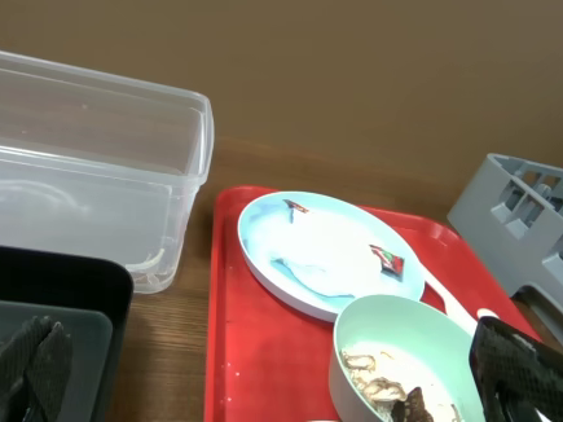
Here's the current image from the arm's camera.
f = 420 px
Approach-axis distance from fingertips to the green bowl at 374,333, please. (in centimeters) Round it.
17 centimeters
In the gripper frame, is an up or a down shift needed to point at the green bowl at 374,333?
Down
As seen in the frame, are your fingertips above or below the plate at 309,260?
Below
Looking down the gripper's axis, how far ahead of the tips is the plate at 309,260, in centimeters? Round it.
26 centimeters
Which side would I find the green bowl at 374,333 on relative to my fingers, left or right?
Right
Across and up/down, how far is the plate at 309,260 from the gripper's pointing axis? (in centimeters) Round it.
Right by 4 centimeters, then down by 17 centimeters
